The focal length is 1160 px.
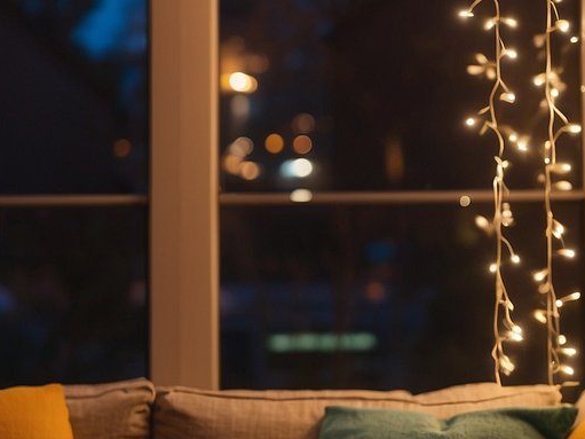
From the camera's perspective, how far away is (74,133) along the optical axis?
3369 millimetres

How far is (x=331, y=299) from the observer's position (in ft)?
11.1

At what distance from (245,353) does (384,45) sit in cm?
98

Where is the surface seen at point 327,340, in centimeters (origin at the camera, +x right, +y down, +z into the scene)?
(10, 35, 340)

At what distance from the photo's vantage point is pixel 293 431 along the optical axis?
2.86 metres

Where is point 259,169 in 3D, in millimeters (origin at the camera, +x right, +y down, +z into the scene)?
(-95, -147, 3364)

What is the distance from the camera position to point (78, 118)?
3367 mm

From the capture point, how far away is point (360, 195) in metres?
3.35

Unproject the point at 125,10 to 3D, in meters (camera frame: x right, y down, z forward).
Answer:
(-0.48, -0.60, 3.36)

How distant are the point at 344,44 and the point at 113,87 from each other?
0.68m

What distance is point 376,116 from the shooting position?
3.36m

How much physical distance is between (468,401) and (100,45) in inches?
57.1

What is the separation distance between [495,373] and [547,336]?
19 cm

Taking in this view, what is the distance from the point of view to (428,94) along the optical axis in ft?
11.0

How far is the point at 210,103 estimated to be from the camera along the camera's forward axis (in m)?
3.30

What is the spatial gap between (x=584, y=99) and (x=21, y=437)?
71.8 inches

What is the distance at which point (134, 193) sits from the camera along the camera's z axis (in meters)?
3.37

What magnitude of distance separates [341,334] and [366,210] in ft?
1.21
